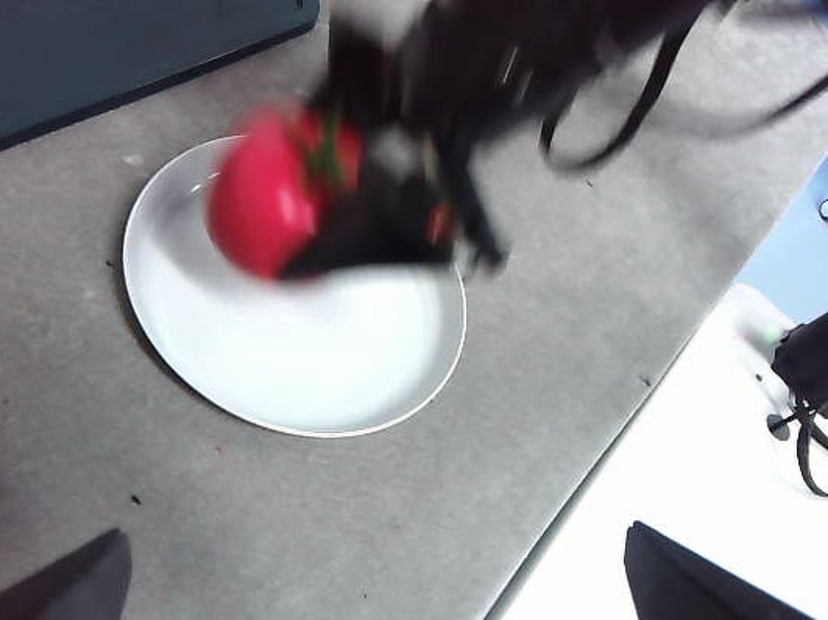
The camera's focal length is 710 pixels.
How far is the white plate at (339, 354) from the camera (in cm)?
36.0
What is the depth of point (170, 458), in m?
0.326
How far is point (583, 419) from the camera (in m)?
0.428
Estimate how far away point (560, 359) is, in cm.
44.2
